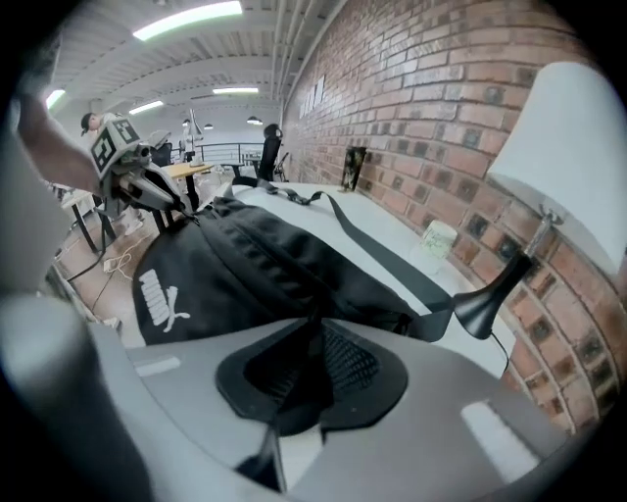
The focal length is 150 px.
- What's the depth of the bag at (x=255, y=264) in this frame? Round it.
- 0.14 meters.
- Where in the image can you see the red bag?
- I can't spot any red bag.
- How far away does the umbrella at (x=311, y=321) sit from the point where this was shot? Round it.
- I can't spot any umbrella.
